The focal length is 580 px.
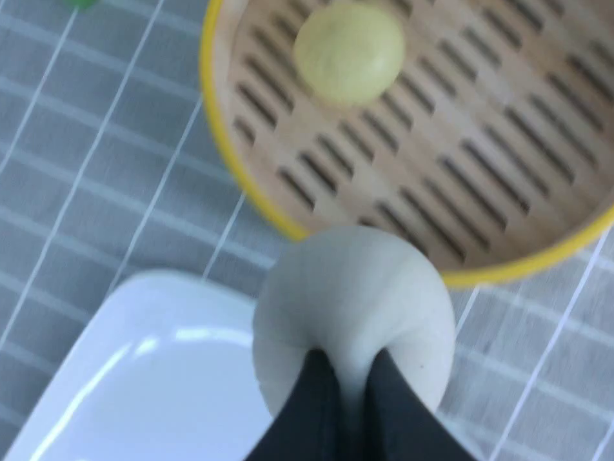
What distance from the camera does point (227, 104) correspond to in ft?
1.008

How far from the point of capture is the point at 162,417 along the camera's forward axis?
34.5 cm

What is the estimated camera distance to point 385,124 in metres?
0.307

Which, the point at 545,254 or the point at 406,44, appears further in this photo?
the point at 406,44

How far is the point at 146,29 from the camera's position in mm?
365

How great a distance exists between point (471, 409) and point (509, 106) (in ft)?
0.538

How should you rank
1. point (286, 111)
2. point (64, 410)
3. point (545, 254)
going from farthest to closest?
point (64, 410) > point (286, 111) > point (545, 254)

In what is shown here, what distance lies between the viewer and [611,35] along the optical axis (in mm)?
277

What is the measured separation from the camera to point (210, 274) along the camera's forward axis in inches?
13.70

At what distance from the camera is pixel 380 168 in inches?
12.06

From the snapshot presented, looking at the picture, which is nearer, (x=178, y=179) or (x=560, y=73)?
(x=560, y=73)

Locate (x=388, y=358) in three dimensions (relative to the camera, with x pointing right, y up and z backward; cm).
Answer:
(1.5, -2.4, -10.8)

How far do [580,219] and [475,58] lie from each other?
0.319 feet

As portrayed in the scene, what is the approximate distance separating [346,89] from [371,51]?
2.3cm

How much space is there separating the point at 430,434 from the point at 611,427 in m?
0.280

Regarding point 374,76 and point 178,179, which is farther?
point 178,179

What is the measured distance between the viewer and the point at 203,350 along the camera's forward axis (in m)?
0.342

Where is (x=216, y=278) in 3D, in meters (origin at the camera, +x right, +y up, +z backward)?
(-0.054, -0.029, -0.347)

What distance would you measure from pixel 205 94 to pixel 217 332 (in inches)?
5.34

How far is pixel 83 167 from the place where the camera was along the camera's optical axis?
366 mm

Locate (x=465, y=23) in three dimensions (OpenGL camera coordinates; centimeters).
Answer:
(8.2, 10.7, -30.4)

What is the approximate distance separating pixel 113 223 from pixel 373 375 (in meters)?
0.291

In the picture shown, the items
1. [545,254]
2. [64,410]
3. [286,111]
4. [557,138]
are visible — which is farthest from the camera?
[64,410]
